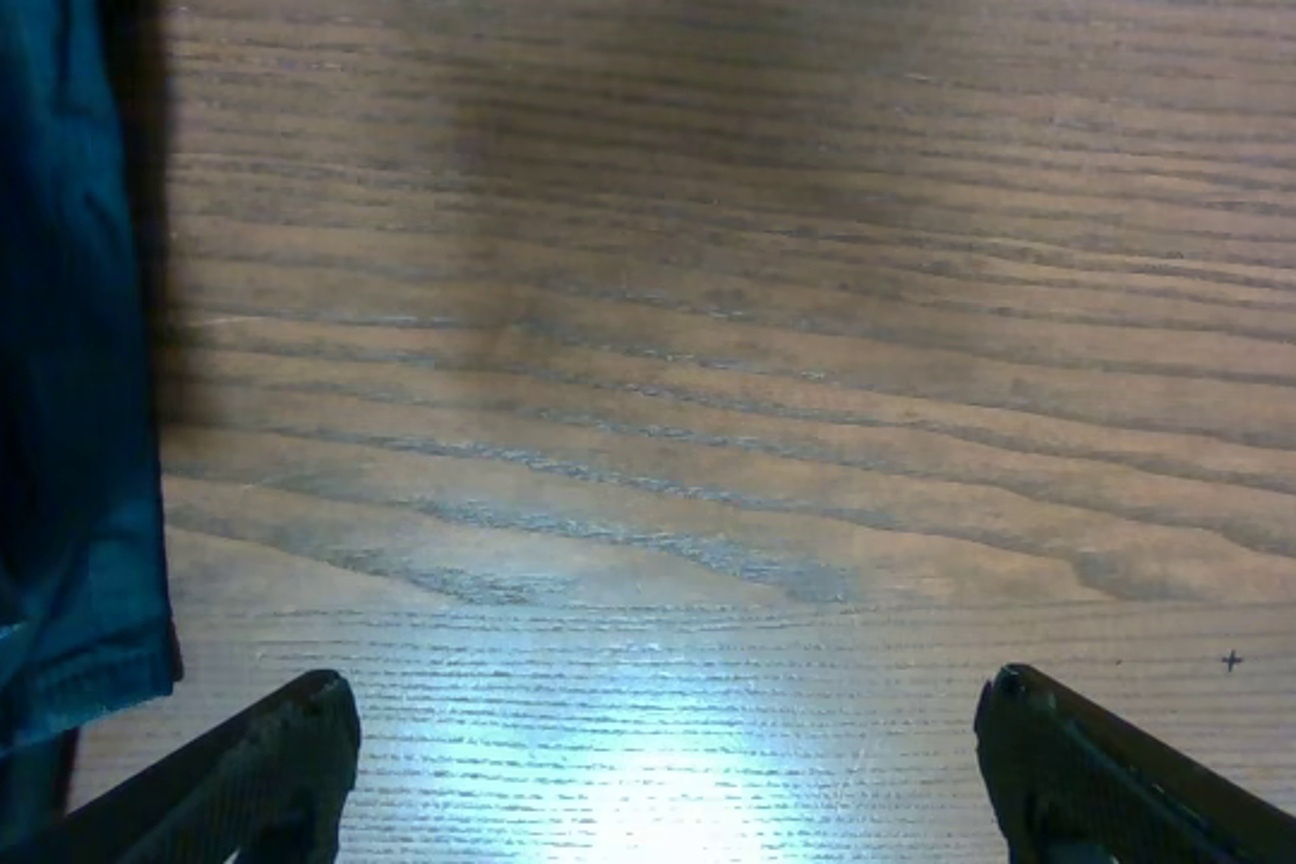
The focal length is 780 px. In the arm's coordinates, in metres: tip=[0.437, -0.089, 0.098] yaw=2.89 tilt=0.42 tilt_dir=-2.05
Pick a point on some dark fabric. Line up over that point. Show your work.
Dark fabric: pixel (32, 596)
Going straight down, the gripper lands at: (624, 546)
Gap right in the image ≈ -0.125 m
Gap up in the image ≈ -0.005 m
Image right, in the arm's axes = (cos(yaw), sin(yaw)) = (cos(2.89), sin(2.89)) = (-0.969, 0.249)
Image up, in the arm's axes = (-sin(yaw), cos(yaw)) = (-0.249, -0.969)
Move = gap right × image right + gap up × image up = -0.125 × (-0.969, 0.249) + (-0.005) × (-0.249, -0.969) = (0.122, -0.026) m
Goal = tip + move = (0.437, -0.089) + (0.122, -0.026) = (0.559, -0.115) m
Length of the move = √(0.122² + (-0.026)²) = 0.125 m
Lined up before moving (within 0.02 m)? 0.125 ≥ 0.02, so no
